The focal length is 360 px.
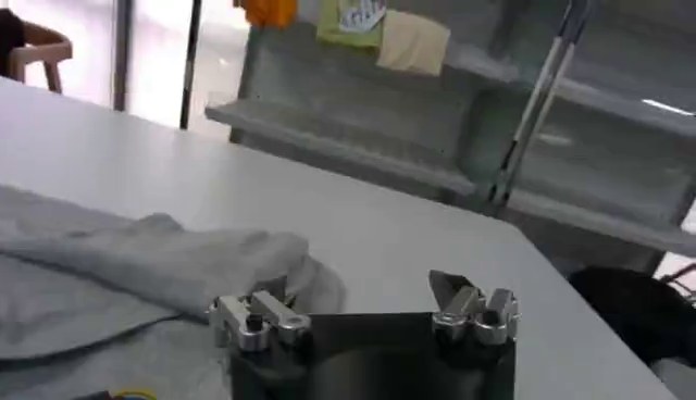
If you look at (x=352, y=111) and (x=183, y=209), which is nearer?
(x=183, y=209)

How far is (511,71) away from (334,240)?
3.120 feet

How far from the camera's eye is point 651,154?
1.467 m

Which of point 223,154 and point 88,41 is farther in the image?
point 88,41

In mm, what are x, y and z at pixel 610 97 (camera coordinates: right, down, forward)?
(786, -333, 1083)

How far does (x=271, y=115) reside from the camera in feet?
4.167

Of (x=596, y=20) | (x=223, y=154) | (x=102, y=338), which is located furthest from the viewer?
(x=596, y=20)

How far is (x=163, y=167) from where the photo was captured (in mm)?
458

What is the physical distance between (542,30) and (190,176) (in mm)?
1215

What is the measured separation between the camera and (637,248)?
1575mm

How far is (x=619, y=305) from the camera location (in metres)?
1.211

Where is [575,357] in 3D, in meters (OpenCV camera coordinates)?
(0.200, 0.134, 0.319)

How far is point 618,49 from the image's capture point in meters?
1.357

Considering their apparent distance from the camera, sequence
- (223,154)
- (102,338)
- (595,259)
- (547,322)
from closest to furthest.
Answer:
(102,338) < (547,322) < (223,154) < (595,259)

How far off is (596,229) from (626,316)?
0.292 metres

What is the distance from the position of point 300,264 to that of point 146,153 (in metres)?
0.317

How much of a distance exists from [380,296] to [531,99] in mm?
871

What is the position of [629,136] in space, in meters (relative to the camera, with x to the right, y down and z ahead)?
(1.126, -0.287, 1.449)

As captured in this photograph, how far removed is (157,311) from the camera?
0.237 metres

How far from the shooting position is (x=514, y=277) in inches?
17.46

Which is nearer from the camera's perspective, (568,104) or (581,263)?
(568,104)

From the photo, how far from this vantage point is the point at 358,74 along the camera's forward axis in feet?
4.715

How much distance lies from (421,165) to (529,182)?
0.592 meters
